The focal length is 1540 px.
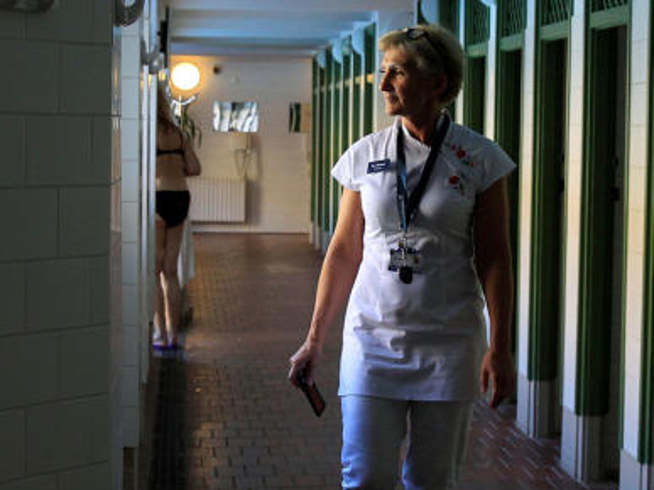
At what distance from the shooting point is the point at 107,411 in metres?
3.67

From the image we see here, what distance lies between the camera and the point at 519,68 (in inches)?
356

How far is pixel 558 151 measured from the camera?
26.3 ft

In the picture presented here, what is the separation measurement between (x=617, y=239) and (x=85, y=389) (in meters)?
4.27

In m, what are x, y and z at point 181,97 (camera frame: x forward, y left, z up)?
(21.54, 2.03, 2.06)

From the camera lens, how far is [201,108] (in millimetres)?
27303

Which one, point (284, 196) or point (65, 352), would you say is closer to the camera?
point (65, 352)

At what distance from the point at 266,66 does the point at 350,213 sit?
22.5 meters

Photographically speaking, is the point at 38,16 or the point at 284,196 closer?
the point at 38,16

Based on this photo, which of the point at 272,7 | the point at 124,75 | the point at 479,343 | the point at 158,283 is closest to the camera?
the point at 479,343

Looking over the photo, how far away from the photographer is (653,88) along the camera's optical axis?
5939 mm

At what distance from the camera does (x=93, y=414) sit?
3609mm

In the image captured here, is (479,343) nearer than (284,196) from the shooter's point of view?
Yes

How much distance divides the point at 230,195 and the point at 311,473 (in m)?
19.7

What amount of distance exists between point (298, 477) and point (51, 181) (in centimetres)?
377

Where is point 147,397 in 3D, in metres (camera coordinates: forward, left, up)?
(8.63, 1.00, -0.85)

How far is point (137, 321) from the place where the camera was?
23.4 feet

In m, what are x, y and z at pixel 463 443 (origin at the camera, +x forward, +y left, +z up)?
(4.33, -0.39, -0.56)

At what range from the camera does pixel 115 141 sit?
12.6ft

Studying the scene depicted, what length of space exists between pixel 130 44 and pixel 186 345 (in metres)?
5.73

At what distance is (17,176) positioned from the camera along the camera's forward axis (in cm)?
339

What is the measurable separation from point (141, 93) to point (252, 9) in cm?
816

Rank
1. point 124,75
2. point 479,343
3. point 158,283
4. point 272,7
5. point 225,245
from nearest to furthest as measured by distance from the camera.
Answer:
point 479,343 < point 124,75 < point 158,283 < point 272,7 < point 225,245
